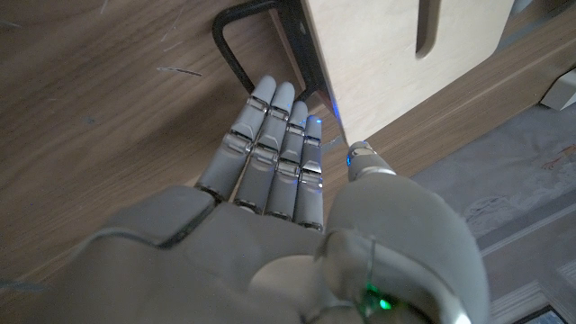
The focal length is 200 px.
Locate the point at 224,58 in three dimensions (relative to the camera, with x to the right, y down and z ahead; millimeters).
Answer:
(-67, -103, 201)

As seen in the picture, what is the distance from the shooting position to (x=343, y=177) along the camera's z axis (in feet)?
1.403

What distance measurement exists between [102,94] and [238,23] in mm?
141

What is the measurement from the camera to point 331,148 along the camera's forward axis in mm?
353

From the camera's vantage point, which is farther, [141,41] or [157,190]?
[157,190]

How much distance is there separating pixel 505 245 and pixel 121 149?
0.652 metres

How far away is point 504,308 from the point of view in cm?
34.8

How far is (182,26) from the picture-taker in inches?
6.90

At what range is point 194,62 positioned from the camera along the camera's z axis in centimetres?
19.6

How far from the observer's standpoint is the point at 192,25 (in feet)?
0.581

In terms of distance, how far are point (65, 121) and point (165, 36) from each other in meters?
0.123

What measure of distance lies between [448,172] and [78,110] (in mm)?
688

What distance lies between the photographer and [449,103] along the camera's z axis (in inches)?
15.53

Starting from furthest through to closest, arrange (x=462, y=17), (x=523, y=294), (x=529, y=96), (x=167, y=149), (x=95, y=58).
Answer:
(x=529, y=96)
(x=523, y=294)
(x=167, y=149)
(x=95, y=58)
(x=462, y=17)

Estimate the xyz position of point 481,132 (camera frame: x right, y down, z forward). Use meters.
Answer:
(0.500, -0.089, 0.528)

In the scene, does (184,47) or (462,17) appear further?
(184,47)

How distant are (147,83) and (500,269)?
2.017ft

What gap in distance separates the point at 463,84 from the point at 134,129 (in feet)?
1.724

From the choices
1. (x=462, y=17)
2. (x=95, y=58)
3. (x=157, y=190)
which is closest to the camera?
(x=462, y=17)

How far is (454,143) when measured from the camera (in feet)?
1.676

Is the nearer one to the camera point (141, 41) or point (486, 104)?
point (141, 41)

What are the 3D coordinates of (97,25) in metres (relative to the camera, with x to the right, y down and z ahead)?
(-0.152, -0.104, 0.157)

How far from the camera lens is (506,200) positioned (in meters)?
0.436
